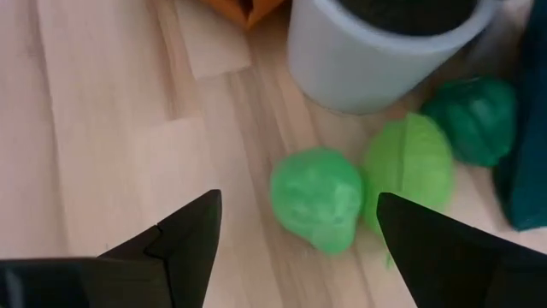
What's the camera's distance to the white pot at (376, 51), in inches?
about 5.0 in
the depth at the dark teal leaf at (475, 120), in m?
about 0.156 m
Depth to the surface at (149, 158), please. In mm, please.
about 179 mm
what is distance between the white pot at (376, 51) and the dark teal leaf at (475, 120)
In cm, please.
about 7.9 cm
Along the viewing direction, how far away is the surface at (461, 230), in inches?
about 2.9 in
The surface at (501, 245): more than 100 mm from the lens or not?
no
